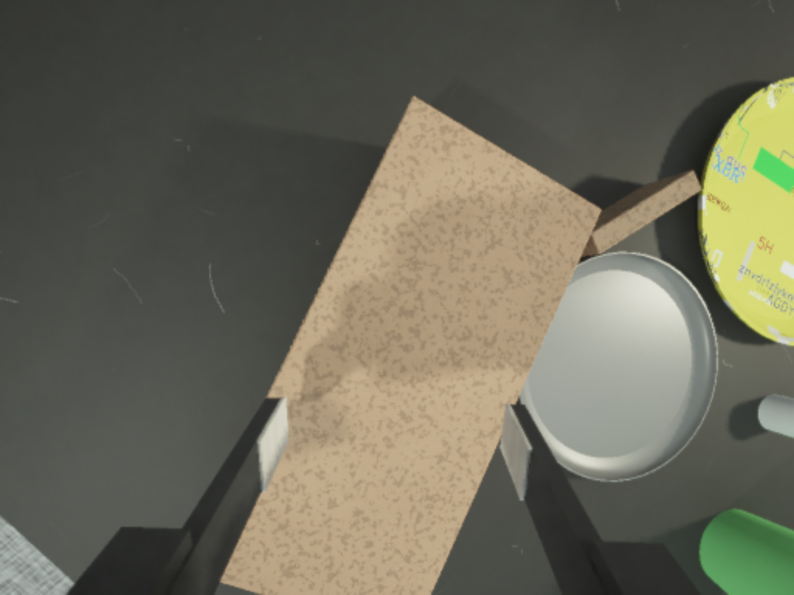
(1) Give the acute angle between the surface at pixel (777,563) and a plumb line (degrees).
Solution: 7
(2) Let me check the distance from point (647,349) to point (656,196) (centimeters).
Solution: 11.9
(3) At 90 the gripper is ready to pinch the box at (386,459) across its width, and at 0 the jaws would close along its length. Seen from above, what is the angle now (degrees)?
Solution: 66
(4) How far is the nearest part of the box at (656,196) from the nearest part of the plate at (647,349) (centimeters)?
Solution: 0.6
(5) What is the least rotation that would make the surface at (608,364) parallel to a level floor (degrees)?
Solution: 0
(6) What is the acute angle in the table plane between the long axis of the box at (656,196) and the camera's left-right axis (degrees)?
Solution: 30
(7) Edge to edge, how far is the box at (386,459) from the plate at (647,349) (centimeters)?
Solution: 2.1
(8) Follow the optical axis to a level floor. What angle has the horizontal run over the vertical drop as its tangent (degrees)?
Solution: 12
